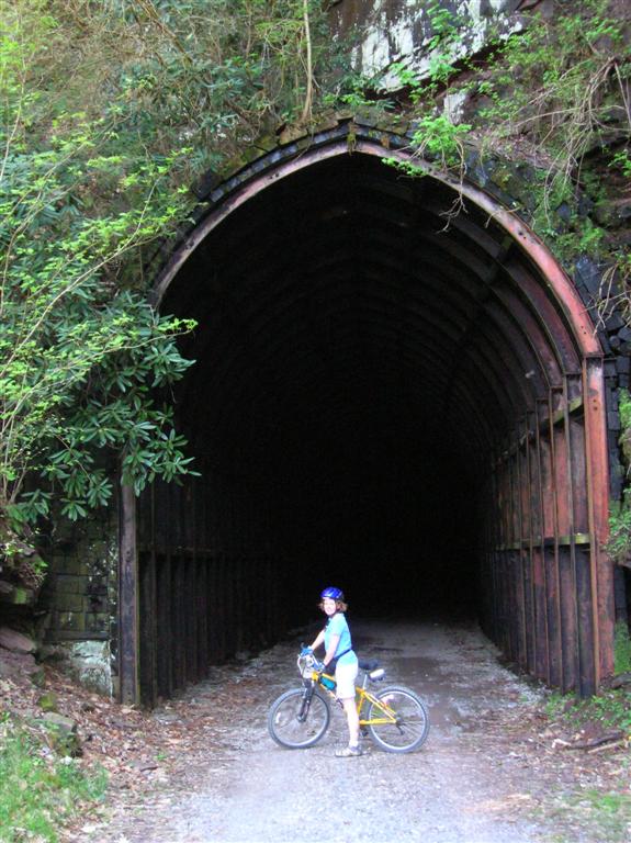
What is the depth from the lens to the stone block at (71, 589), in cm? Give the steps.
Edges: (55, 587), (86, 587)
Real size across the view ≈ 33.4 cm
Size in pixels = 86 - 55 = 31 px
Focal length ≈ 880 px
Depth = focal length × real size / size in pixels = 880 × 33.4 / 31 = 948.1 cm
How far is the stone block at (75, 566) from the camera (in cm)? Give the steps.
Edges: (57, 567), (88, 567)
Real size across the view ≈ 34.0 cm
Size in pixels = 88 - 57 = 31 px
Depth = focal length × real size / size in pixels = 880 × 34.0 / 31 = 965.2 cm
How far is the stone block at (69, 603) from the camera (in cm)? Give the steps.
Edges: (57, 602), (85, 601)
Real size across the view ≈ 30.5 cm
Size in pixels = √((85 - 57)² + (602 - 601)²) = 28 px
Depth = focal length × real size / size in pixels = 880 × 30.5 / 28 = 958.6 cm
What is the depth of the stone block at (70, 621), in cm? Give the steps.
Edges: (58, 621), (85, 621)
Real size across the view ≈ 28.9 cm
Size in pixels = 85 - 58 = 27 px
Depth = focal length × real size / size in pixels = 880 × 28.9 / 27 = 941.9 cm
